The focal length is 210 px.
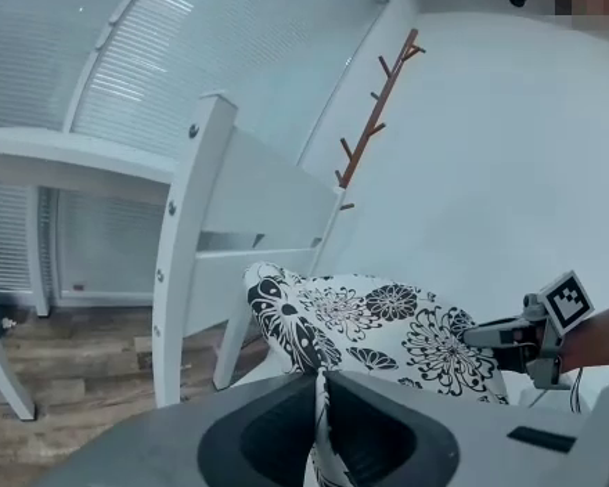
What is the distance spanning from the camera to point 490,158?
863mm

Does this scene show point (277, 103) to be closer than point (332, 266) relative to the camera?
Yes

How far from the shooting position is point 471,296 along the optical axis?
2.535 ft

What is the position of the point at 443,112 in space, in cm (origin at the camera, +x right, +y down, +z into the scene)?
(87.6, -87.5, 110.3)

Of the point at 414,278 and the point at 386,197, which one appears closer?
the point at 414,278

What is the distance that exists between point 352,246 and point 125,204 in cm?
119.4

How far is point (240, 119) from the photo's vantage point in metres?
0.917

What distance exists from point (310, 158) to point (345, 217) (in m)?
0.431

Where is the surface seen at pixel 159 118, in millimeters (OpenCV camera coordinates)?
(-585, -523, 712)

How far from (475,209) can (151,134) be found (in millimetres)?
1496

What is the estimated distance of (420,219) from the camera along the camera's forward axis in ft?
3.410

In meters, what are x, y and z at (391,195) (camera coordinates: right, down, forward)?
(0.511, -0.294, 1.188)

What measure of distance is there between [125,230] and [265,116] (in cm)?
85.0

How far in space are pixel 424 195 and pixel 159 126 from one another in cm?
130.9

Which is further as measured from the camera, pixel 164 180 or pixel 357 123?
pixel 357 123

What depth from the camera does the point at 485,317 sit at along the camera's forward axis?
0.702m

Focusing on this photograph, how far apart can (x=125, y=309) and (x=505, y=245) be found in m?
1.910

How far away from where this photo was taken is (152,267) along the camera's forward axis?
3.115ft

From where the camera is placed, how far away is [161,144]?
76.2 cm

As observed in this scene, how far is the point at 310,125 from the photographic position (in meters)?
1.149

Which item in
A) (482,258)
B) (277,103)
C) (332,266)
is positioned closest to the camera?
(482,258)

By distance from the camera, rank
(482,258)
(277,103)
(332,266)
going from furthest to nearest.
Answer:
(332,266)
(277,103)
(482,258)

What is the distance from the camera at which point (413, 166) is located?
114.5 cm
